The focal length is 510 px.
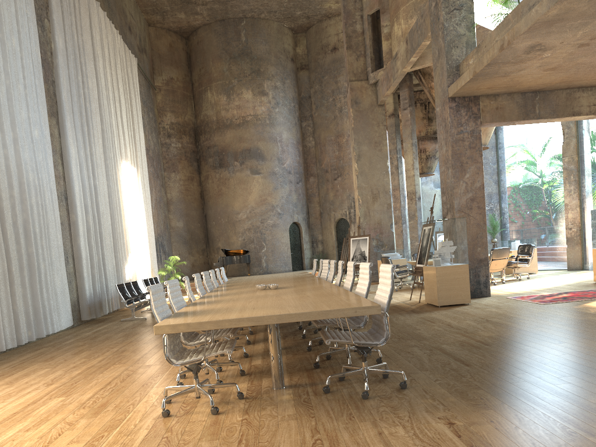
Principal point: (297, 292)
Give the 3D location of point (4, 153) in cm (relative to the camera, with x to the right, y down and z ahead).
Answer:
(-484, -230, 843)

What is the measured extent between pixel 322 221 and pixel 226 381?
20.5 metres

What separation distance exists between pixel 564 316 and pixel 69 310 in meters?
9.05

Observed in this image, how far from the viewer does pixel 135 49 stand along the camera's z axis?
19323 millimetres

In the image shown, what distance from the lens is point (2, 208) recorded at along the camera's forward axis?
8155 mm

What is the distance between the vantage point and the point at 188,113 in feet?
78.0

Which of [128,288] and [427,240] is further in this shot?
[427,240]

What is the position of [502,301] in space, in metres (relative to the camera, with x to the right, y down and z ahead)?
(3.63, 0.16, 9.11)

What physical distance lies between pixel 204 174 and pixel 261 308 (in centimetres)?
2107

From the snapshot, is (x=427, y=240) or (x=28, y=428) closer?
(x=28, y=428)

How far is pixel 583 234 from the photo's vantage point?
2930 cm

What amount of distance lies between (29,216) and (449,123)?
7.82 meters

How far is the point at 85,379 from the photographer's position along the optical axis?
562 centimetres

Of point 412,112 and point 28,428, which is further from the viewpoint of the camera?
point 412,112

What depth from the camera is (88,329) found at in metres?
10.3

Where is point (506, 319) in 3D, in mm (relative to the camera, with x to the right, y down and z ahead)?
(2911, 379, 7135)

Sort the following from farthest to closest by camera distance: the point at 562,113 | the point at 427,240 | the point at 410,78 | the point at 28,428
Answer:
1. the point at 427,240
2. the point at 410,78
3. the point at 562,113
4. the point at 28,428

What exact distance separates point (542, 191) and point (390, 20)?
73.2ft

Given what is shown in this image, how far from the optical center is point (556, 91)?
32.1ft

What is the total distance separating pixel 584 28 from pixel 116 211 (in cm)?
1168

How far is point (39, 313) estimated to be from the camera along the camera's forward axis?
9.03m

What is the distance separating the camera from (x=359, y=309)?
3.62 meters

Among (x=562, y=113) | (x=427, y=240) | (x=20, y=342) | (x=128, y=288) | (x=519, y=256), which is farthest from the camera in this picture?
(x=427, y=240)
